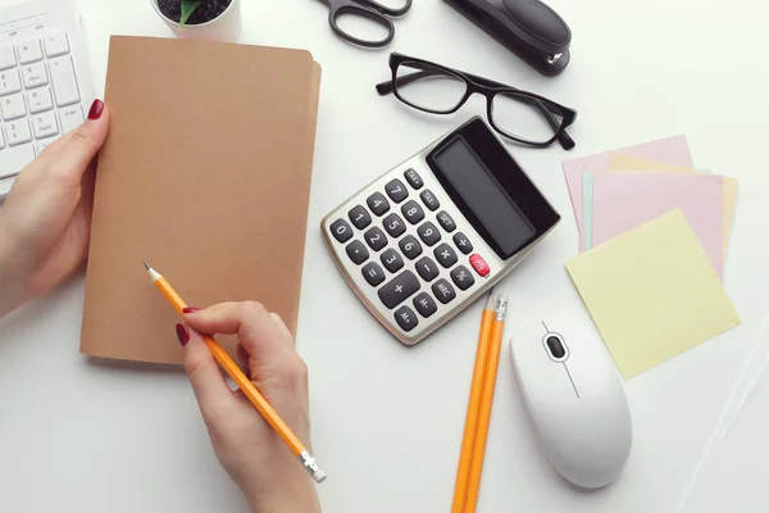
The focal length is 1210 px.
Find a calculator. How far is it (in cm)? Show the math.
Location: (438, 230)
Edge pixels: (354, 291), (520, 168)
Size in the image = √((520 - 354)² + (291 - 168)²) = 207 px
Real size ≈ 12.9 cm
Distance from the camera = focal length · real size / size in the image = 1210 · 12.9 / 207 = 75.4 cm
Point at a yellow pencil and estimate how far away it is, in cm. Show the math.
Location: (244, 385)
Edge pixels: (144, 264), (323, 480)
Size in the image = √((323 - 144)² + (480 - 264)²) = 281 px
Real size ≈ 15.8 cm
Distance from the camera = focal length · real size / size in the image = 1210 · 15.8 / 281 = 68.0 cm
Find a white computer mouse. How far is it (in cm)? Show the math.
Location: (573, 396)
Edge pixels: (544, 316), (605, 485)
Size in the image = √((605 - 544)² + (485 - 316)²) = 180 px
Real size ≈ 10.7 cm
Distance from the camera = focal length · real size / size in the image = 1210 · 10.7 / 180 = 71.9 cm
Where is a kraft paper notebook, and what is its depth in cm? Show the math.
Location: (199, 189)
Edge pixels: (142, 361), (242, 45)
Size in the image = √((242 - 142)² + (361 - 45)²) = 331 px
Real size ≈ 20.3 cm
Distance from the camera = focal length · real size / size in the image = 1210 · 20.3 / 331 = 74.2 cm
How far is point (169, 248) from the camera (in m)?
0.739
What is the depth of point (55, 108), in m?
0.758
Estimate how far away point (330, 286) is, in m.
0.757
